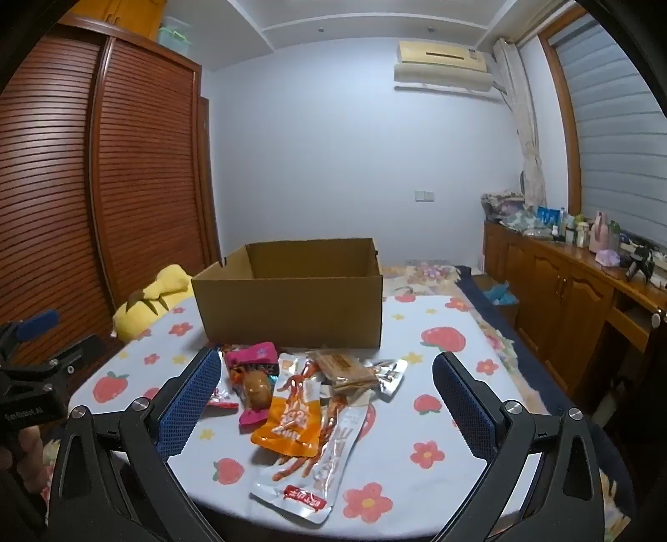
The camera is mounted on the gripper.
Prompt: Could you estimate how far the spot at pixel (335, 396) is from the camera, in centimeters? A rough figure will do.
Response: 27 cm

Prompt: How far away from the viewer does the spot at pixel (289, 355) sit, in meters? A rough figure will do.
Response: 0.34 m

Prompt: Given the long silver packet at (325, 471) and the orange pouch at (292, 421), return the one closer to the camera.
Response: The long silver packet

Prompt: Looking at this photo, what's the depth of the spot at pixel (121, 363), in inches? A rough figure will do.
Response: 13 in

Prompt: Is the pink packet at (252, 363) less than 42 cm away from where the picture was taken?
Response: Yes

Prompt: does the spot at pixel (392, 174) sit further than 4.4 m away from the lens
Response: No

